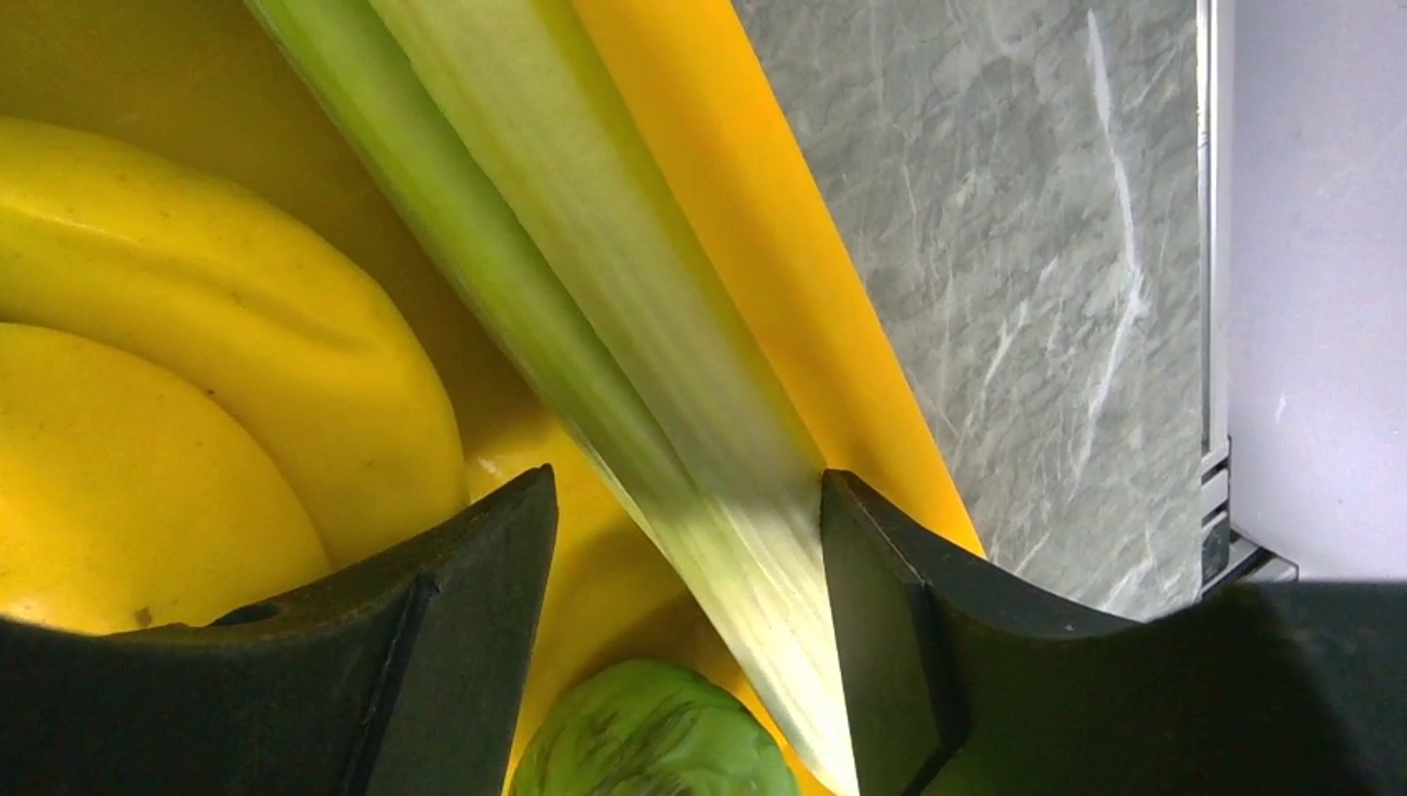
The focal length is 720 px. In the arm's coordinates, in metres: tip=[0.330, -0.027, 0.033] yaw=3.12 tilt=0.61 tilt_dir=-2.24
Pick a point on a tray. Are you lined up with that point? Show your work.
Tray: at (797, 330)
Spot straight below the gripper: (688, 485)
Error right in the image ~ 0.010 m
Error up in the image ~ 0.039 m
Image right, in the arm's axes = (cos(yaw), sin(yaw)) = (cos(3.12), sin(3.12)) = (-1.000, 0.022)
Image up, in the arm's axes = (-sin(yaw), cos(yaw)) = (-0.022, -1.000)
Move = error right * image right + error up * image up = 0.010 * (-1.000, 0.022) + 0.039 * (-0.022, -1.000) = (-0.011, -0.039) m
New position = tip + move = (0.330, -0.027) + (-0.011, -0.039) = (0.319, -0.066) m
Length of the move = sqrt((-0.011)**2 + (-0.039)**2) = 0.041 m
Lined up (within 0.02 m)? 0.041 >= 0.02, so no
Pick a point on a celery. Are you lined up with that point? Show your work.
Celery: at (564, 249)
Spot straight below the gripper: (688, 485)
Error right in the image ~ -0.024 m
Error up in the image ~ 0.053 m
Image right, in the arm's axes = (cos(yaw), sin(yaw)) = (cos(3.12), sin(3.12)) = (-1.000, 0.022)
Image up, in the arm's axes = (-sin(yaw), cos(yaw)) = (-0.022, -1.000)
Move = error right * image right + error up * image up = -0.024 * (-1.000, 0.022) + 0.053 * (-0.022, -1.000) = (0.023, -0.054) m
New position = tip + move = (0.330, -0.027) + (0.023, -0.054) = (0.353, -0.081) m
Length of the move = sqrt(0.023**2 + (-0.054)**2) = 0.059 m
Lined up (within 0.02 m)? 0.059 >= 0.02, so no
